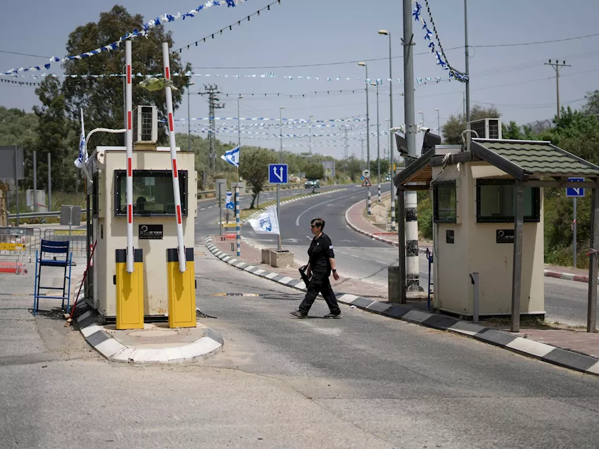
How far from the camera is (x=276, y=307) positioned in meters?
14.5

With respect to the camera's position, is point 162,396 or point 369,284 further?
point 369,284

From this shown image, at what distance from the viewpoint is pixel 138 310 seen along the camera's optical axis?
34.0ft

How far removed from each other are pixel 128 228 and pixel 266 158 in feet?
201

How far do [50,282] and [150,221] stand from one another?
1013 cm

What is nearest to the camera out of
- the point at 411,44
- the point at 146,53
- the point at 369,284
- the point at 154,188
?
the point at 154,188

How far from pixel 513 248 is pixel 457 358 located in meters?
2.35

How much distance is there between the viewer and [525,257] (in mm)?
11158

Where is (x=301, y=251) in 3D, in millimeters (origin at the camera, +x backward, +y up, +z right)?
(-33531, -1167, 68)

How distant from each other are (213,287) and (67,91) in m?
41.6

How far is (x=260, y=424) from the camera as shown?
5966 mm

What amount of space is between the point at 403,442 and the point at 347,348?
4.17m

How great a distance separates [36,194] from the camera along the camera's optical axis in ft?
188

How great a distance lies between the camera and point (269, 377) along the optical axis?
25.7 ft

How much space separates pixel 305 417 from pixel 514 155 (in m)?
5.89

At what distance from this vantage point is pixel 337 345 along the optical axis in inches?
391

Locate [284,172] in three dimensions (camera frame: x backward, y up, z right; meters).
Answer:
(-25.81, 1.76, -0.50)

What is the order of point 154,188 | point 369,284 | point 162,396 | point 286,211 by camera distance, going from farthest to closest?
1. point 286,211
2. point 369,284
3. point 154,188
4. point 162,396

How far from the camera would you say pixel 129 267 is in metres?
10.2

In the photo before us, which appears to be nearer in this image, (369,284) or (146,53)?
(369,284)

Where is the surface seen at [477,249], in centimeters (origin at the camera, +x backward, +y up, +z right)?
(-1115, -36, 260)

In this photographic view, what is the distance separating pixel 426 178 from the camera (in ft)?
44.5
